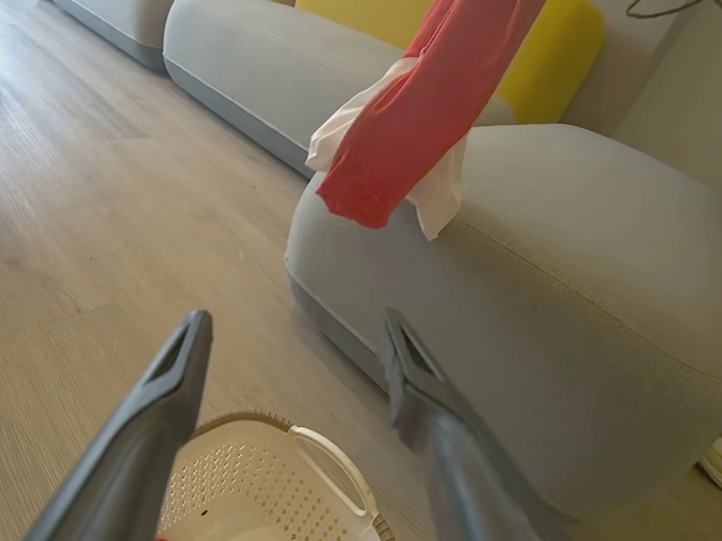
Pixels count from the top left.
Prompt: Say the depth of the grey seat @ (575, 299). A rough figure will do.
Response: ~45cm

Prompt: In this picture, how far from the camera is the spot at (579, 52)? A rough figure will do.
Response: ~137cm

Prompt: Less than 200cm between the lens and the spot at (109, 77)? True or false?
Response: true

Prompt: From this vantage point, how far off is the spot at (242, 436)? A rough figure will do.
Response: ~43cm

Prompt: camera to the spot at (328, 72) distance pls
A rough figure will do.
Response: ~102cm

Prompt: Is the spot at (73, 327) located more distant from the camera compared to the spot at (573, 179)? True or false?
Response: false

